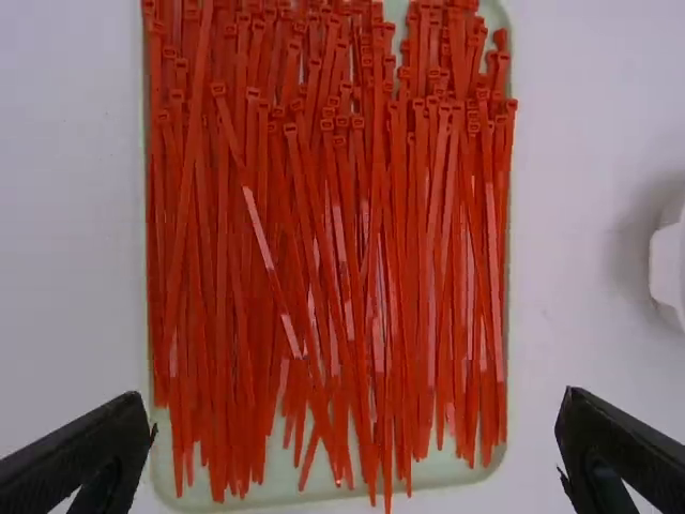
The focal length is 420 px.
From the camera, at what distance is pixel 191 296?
0.280m

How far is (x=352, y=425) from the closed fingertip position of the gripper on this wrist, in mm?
232

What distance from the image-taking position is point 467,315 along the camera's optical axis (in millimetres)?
322

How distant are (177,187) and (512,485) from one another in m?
0.348

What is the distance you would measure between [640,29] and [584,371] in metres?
0.292

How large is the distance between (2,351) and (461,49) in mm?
377

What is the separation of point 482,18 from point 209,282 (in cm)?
28.0

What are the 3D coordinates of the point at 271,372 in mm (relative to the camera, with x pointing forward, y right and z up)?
(296, -57, -79)

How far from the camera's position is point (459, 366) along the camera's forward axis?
1.047 feet

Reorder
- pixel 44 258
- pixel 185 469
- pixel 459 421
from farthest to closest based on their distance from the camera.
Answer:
pixel 459 421 > pixel 185 469 > pixel 44 258

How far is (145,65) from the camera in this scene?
27.1 centimetres

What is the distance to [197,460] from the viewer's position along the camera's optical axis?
29.2cm

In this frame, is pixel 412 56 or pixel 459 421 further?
pixel 459 421

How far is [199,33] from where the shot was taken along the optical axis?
0.890 ft

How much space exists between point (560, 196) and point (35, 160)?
382 millimetres

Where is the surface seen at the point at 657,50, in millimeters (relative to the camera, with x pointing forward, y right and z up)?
(353, 261, 179)

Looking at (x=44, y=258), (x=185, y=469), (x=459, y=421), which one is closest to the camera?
(x=44, y=258)

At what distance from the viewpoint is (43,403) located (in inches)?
10.68

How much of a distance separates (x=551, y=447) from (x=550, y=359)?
7.5 centimetres

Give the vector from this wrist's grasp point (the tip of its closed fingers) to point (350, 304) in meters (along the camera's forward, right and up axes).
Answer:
(0.207, -0.001, 0.003)

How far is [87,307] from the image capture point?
0.275 m

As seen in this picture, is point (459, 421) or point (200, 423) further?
point (459, 421)

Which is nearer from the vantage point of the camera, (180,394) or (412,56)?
(180,394)

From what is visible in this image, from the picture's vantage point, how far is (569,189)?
342mm

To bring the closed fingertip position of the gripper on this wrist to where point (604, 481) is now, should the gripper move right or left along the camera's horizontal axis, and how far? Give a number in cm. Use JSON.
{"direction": "right", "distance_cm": 4.9}

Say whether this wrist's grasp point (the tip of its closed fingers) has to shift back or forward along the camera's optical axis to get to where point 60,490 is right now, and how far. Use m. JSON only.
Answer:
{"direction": "back", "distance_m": 0.027}

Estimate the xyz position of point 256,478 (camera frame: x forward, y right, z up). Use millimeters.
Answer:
(296, -68, -155)
